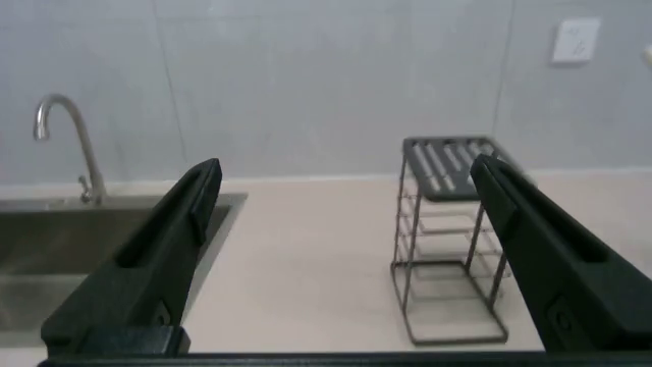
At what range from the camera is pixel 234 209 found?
2.317 feet

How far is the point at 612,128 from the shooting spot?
0.83m

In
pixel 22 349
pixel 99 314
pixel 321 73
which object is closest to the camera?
pixel 99 314

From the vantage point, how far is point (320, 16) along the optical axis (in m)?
0.71

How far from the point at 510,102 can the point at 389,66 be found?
311 mm

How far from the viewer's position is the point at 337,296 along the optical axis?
1.552 ft

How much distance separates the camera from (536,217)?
0.09 m

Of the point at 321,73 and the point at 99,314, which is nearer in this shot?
the point at 99,314

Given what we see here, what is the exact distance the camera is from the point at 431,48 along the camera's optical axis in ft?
2.43

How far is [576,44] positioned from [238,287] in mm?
863

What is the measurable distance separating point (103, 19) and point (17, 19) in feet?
0.57

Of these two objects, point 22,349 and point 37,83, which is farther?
point 37,83

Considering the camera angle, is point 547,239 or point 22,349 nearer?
point 547,239

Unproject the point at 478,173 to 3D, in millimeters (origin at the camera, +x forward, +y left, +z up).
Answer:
(126, -58, 6)

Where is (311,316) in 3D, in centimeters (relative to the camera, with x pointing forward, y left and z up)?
(43.9, 1.9, -16.6)

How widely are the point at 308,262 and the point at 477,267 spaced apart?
26.8cm

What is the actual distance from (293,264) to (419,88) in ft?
1.67

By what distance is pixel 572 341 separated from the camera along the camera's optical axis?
0.08 metres

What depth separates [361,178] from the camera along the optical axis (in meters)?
0.85

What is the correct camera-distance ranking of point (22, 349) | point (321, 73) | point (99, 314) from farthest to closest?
point (321, 73) > point (22, 349) > point (99, 314)

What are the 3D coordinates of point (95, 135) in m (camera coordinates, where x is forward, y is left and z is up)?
(0.801, 0.557, 0.134)

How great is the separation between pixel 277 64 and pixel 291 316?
547mm

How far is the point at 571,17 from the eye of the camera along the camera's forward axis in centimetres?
71.5
